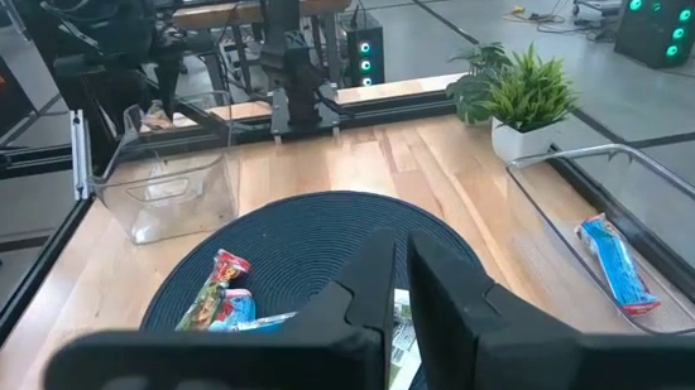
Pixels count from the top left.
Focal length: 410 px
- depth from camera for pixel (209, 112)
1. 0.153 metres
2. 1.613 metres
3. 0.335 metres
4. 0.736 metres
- 4.
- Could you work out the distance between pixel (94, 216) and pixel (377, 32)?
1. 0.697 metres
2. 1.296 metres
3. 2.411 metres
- 3.
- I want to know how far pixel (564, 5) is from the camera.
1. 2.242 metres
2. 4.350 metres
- 2.
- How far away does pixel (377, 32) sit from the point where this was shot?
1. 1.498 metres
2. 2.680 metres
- 2.
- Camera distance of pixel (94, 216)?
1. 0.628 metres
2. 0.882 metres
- 1.
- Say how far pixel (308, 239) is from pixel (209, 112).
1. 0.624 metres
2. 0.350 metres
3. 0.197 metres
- 2.
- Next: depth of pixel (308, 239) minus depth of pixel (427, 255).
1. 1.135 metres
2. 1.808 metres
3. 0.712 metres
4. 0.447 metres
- 4.
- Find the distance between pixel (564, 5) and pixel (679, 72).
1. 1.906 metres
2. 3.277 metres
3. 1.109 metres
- 1.
